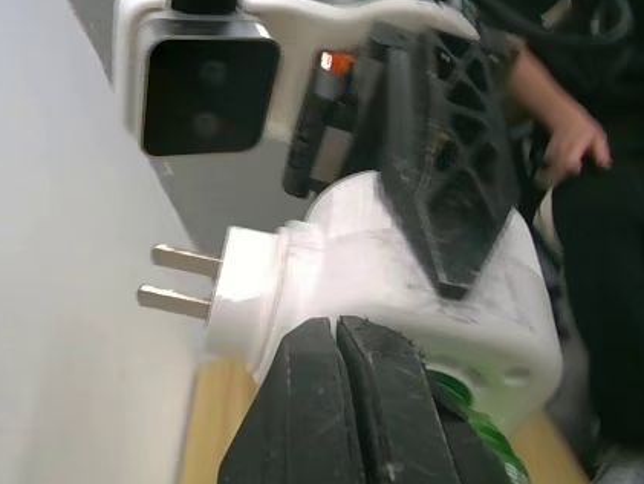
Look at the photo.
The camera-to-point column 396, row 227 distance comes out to 10.9 centimeters.
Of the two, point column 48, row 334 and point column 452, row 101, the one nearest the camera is point column 452, row 101.
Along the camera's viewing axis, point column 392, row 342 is 8.6 centimeters out.
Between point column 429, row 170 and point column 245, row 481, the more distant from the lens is point column 429, row 170.
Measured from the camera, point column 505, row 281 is 10.6 centimeters away.
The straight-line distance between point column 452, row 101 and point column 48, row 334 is 37.1 centimeters.
